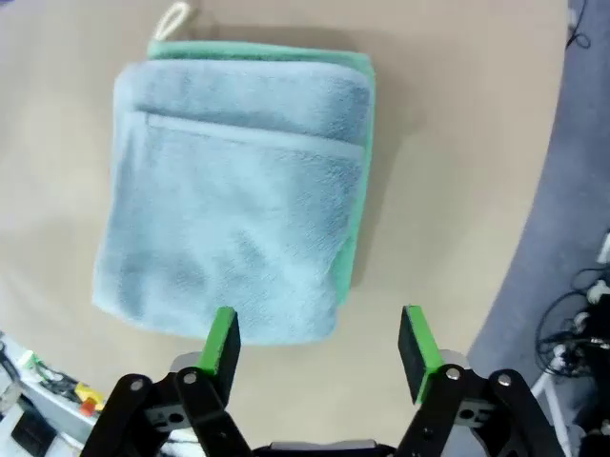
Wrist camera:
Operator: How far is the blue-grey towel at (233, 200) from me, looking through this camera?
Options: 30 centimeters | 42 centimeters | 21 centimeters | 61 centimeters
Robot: 21 centimeters
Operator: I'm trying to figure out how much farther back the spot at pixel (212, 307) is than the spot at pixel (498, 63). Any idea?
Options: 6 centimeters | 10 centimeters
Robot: 6 centimeters
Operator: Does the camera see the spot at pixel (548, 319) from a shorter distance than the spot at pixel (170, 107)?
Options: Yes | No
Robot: No
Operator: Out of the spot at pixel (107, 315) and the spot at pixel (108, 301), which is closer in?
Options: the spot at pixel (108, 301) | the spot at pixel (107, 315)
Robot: the spot at pixel (108, 301)
